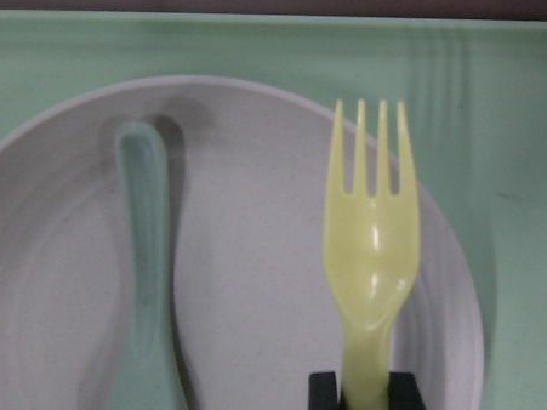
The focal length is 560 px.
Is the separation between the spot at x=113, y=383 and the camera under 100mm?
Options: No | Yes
No

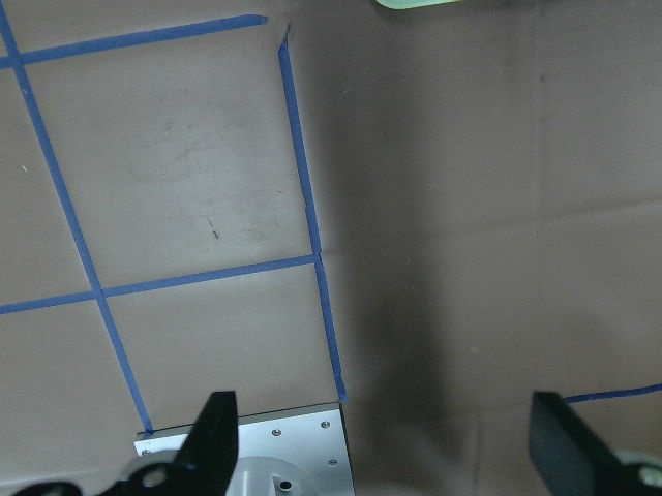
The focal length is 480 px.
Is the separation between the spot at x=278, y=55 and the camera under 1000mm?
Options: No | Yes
Yes

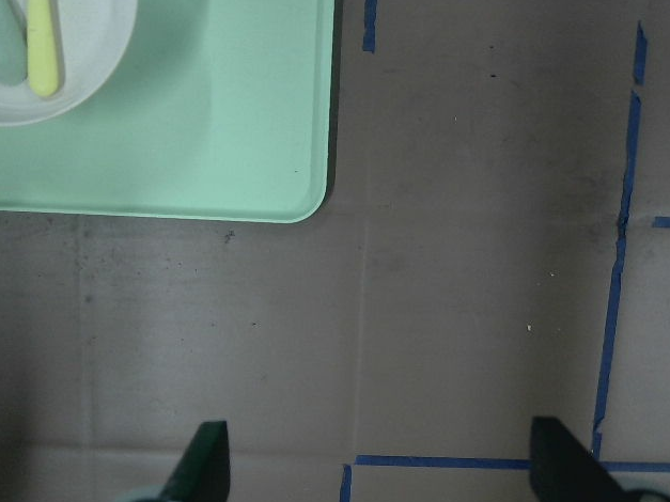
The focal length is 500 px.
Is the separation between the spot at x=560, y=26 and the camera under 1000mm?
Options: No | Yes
Yes

